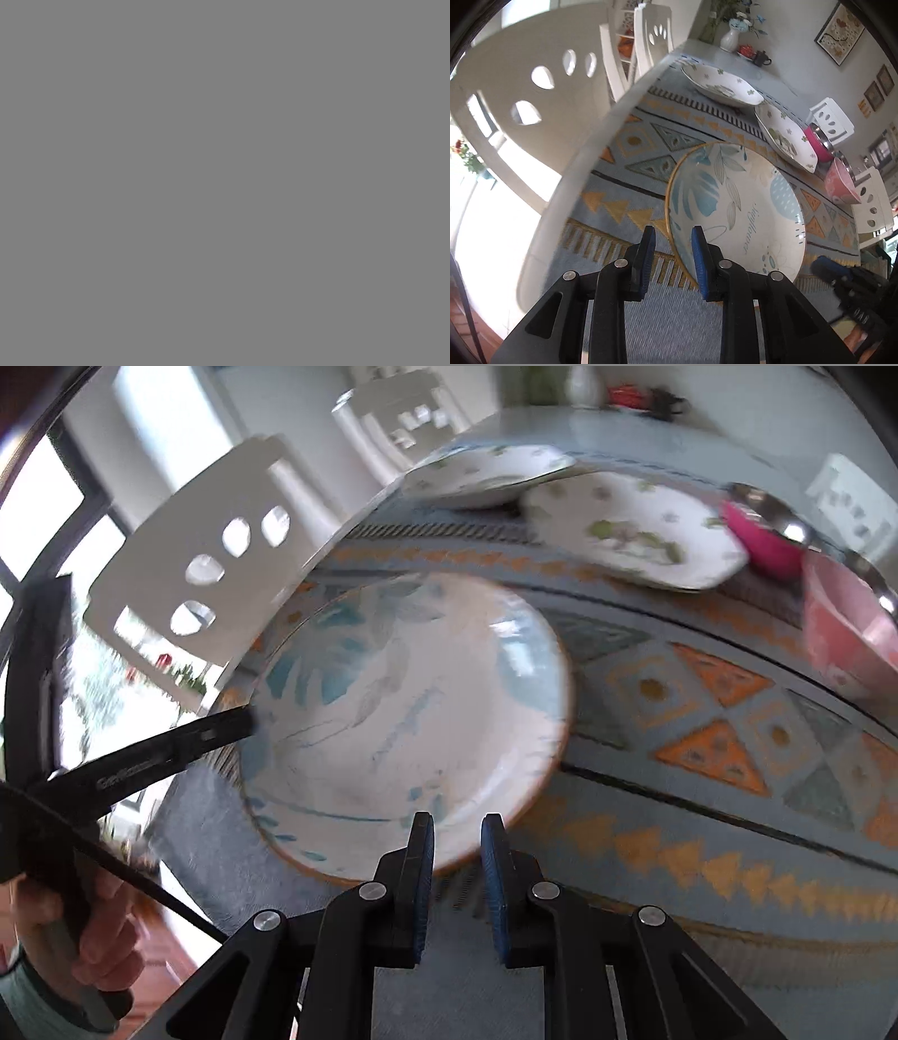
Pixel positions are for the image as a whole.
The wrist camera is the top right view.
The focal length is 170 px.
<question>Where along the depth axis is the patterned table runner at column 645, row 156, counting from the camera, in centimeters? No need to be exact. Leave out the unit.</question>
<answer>21</answer>
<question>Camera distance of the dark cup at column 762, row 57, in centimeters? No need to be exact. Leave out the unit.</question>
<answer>69</answer>
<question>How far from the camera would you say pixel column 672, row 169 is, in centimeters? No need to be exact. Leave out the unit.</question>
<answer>21</answer>
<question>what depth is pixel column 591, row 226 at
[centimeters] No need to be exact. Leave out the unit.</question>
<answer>15</answer>
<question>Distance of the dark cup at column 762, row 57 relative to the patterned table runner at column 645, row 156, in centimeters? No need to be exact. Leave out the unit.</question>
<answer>103</answer>
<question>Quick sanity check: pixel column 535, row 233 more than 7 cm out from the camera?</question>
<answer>Yes</answer>
